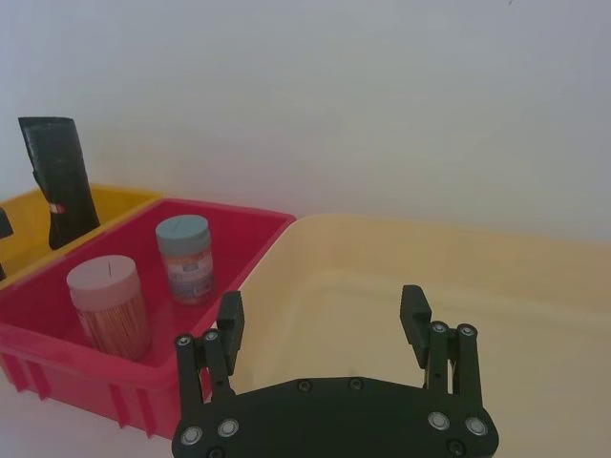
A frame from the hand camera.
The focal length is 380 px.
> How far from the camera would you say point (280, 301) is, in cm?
Estimated at 35.5 centimeters.
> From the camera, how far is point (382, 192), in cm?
That's 40.6 centimeters.
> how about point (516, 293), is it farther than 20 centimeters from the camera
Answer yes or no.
Yes
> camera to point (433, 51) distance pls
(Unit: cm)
32.1 centimeters or so.
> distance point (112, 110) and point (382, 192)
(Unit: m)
0.361 meters or so.
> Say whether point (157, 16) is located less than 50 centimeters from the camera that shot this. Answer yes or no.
Yes
